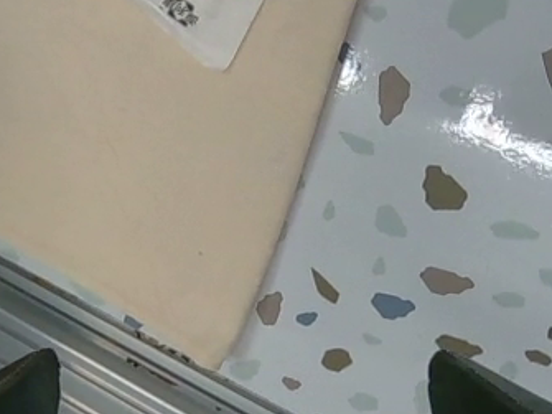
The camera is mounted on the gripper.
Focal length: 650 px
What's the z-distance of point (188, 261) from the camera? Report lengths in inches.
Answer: It's about 12.2 inches away.
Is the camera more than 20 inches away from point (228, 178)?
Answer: No.
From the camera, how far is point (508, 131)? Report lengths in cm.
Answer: 23.5 centimetres, roughly.
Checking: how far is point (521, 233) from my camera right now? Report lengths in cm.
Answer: 24.5 centimetres from the camera.
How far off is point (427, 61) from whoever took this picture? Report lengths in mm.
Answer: Close to 239 millimetres.
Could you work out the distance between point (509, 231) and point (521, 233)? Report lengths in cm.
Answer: That's roughly 0.4 centimetres.
